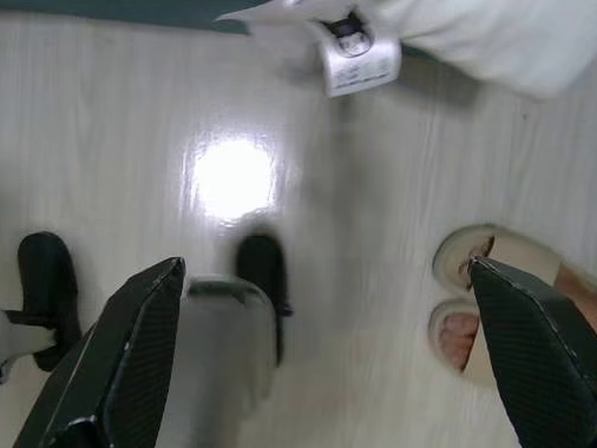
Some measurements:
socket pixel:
Not in view
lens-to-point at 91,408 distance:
6.7 cm
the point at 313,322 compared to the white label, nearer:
The white label
